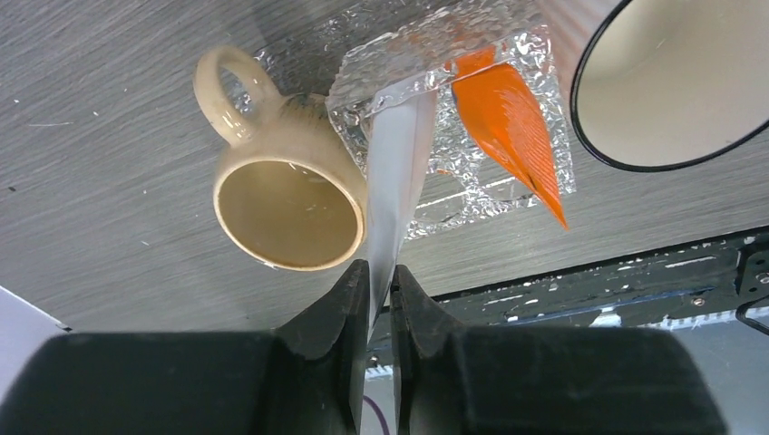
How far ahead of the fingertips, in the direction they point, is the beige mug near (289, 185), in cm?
Looks like 11.8 cm.
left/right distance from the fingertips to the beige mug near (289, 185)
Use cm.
Looks like 6.5 cm to the left.
